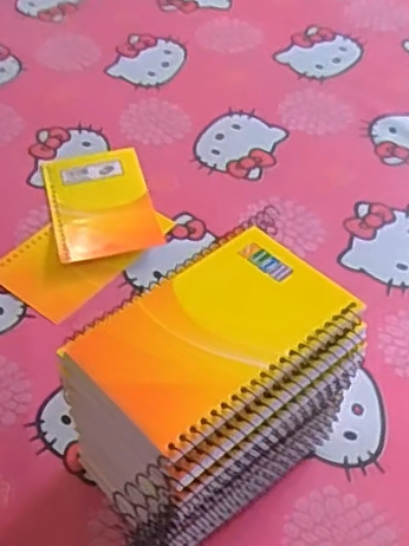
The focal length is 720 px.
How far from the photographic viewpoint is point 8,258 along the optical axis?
0.548 meters

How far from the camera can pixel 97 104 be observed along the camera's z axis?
67.6 cm

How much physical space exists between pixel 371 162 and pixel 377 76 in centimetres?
12.3

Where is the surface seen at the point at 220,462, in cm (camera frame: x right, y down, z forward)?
(0.8, 8.8, 32.8)

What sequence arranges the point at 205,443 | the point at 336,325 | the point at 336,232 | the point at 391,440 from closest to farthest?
the point at 205,443, the point at 336,325, the point at 391,440, the point at 336,232

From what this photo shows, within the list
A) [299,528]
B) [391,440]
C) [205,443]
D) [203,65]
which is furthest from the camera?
[203,65]

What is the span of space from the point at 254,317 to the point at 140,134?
32.7cm

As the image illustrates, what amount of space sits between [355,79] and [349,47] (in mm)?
52

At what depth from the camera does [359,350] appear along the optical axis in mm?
373

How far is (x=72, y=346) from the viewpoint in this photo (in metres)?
0.351

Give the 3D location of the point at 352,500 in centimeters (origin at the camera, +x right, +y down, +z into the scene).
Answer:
(8.7, 13.4, 41.4)

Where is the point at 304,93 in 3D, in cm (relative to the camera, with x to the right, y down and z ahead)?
(9.1, -16.2, 69.4)

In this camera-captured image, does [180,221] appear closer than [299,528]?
No

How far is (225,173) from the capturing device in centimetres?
61.6

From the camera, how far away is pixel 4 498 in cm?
41.4

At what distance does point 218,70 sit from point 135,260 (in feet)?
0.857

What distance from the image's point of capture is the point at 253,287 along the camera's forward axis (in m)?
0.377

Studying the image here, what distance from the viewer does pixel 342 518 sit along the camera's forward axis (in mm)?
407

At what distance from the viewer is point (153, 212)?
0.581 meters

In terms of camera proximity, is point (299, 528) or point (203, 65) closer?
point (299, 528)

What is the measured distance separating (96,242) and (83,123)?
0.514 feet

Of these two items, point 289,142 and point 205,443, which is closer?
point 205,443

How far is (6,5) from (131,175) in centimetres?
30.8
